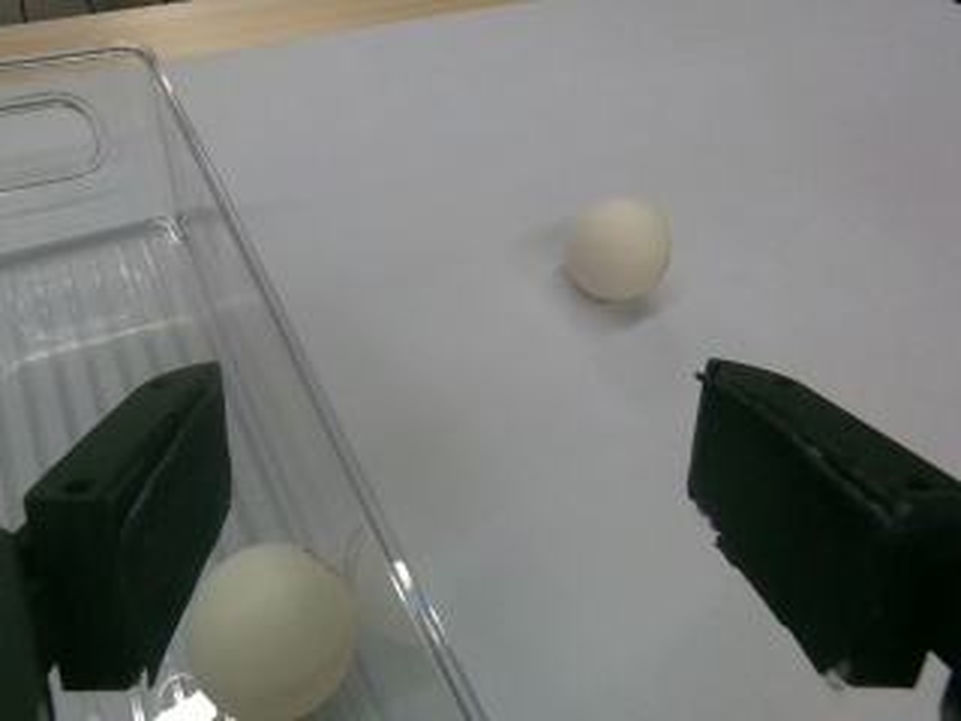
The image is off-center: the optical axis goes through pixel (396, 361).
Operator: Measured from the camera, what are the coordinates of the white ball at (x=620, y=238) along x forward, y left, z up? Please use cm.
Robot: (24.0, -8.2, 4.5)
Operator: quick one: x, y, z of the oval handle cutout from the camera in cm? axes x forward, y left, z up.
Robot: (23.7, 13.8, 8.0)
